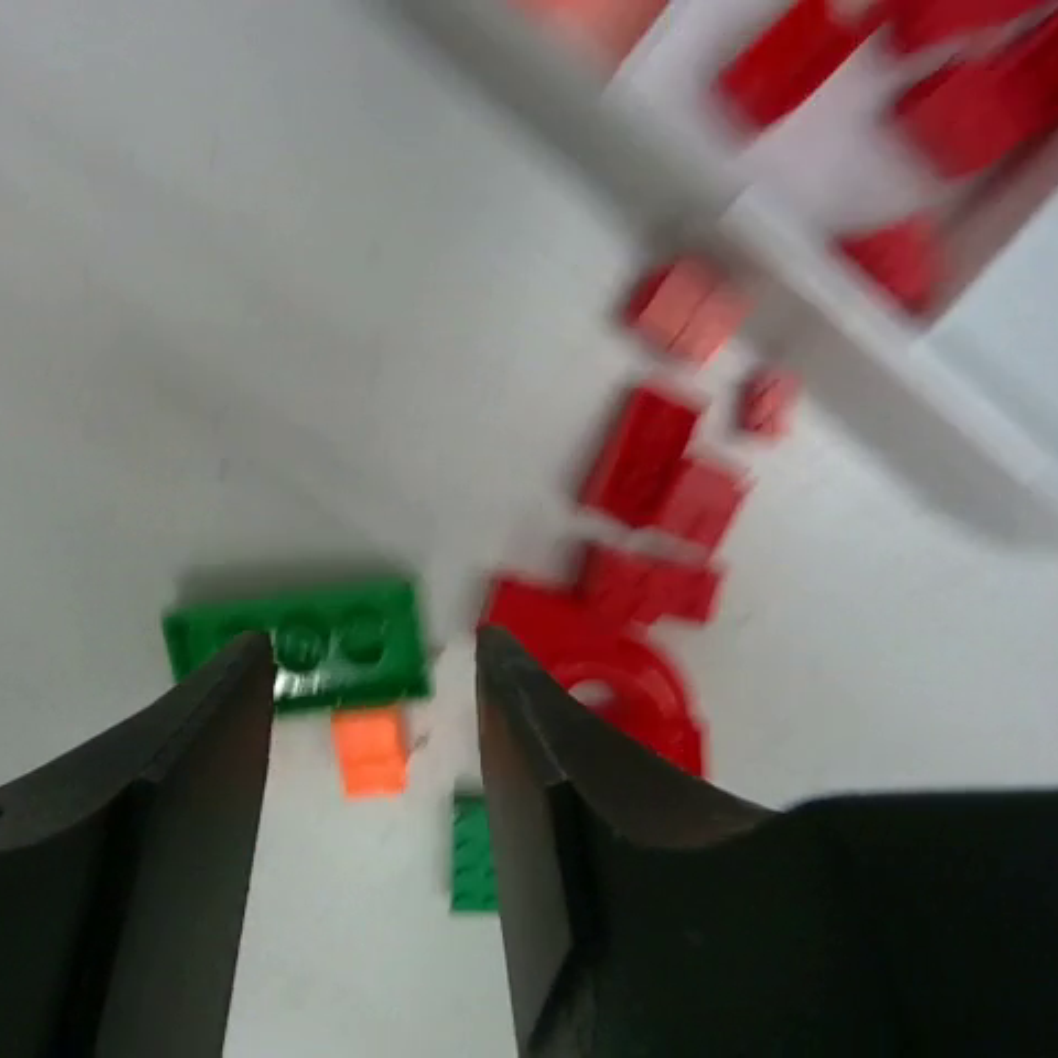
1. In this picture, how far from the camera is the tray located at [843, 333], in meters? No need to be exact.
About 0.21 m from the camera.
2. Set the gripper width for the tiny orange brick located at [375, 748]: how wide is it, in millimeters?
The tiny orange brick located at [375, 748]: about 18 mm.
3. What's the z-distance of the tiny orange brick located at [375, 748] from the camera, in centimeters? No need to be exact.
Looks like 23 cm.
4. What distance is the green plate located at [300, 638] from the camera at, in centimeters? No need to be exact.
I'd say 22 cm.
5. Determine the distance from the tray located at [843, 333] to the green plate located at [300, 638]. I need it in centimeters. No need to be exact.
Straight line: 15 cm.
